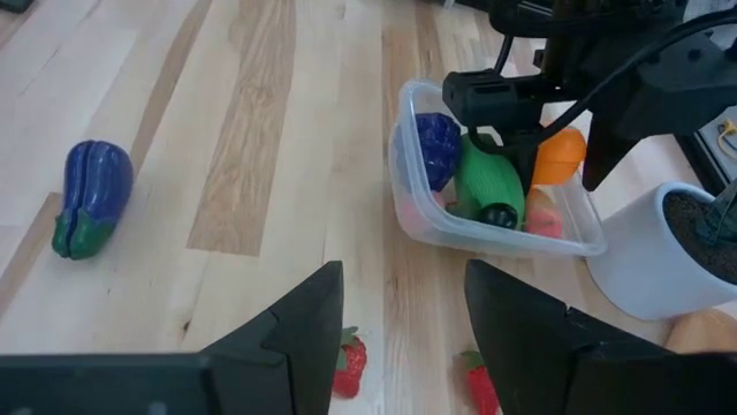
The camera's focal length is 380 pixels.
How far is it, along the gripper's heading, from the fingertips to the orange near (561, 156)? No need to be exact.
18 cm
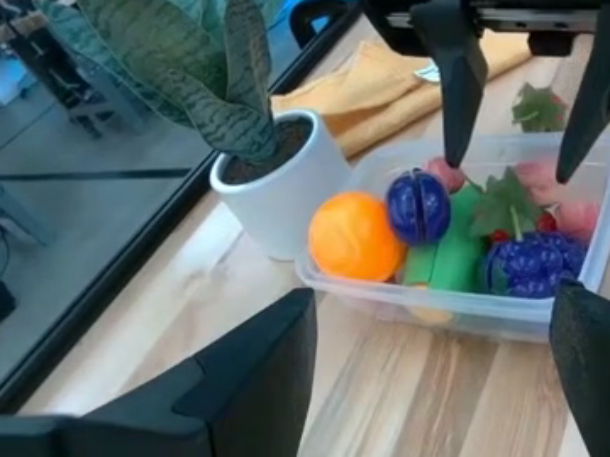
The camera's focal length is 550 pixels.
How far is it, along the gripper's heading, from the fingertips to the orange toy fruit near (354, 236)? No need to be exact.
18 cm
